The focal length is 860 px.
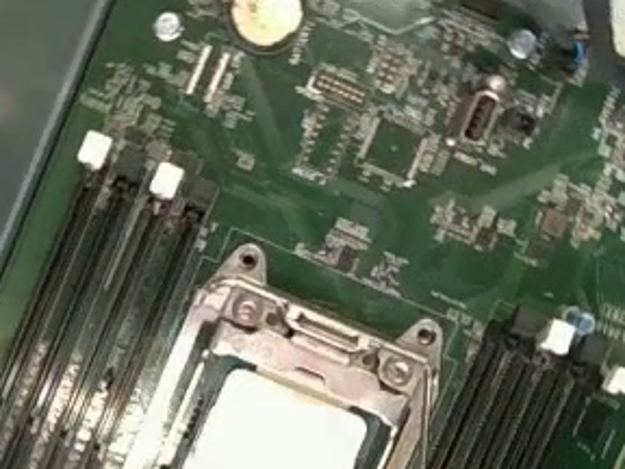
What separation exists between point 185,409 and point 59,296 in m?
0.049

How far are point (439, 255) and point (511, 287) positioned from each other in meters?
0.023

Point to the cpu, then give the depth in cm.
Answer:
(261, 444), 24.3 cm

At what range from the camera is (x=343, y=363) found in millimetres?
247

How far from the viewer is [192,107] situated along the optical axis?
245 millimetres

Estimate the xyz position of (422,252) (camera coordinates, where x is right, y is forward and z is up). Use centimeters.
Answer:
(3.2, 25.4, -0.5)

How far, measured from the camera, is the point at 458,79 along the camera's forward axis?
0.831 ft

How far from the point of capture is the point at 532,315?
23.9cm

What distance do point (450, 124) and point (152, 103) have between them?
0.086 m

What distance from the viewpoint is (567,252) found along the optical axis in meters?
0.259

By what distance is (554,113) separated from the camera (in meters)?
0.257

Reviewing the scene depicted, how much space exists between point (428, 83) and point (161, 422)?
4.91 inches

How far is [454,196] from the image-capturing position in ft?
0.835

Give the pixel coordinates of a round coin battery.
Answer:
(261,7)

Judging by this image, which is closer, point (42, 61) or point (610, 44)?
point (42, 61)

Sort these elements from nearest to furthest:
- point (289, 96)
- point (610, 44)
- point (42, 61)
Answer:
point (42, 61)
point (610, 44)
point (289, 96)

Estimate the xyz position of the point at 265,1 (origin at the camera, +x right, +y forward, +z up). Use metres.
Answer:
(-0.013, 0.240, 0.065)

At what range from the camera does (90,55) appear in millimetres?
242
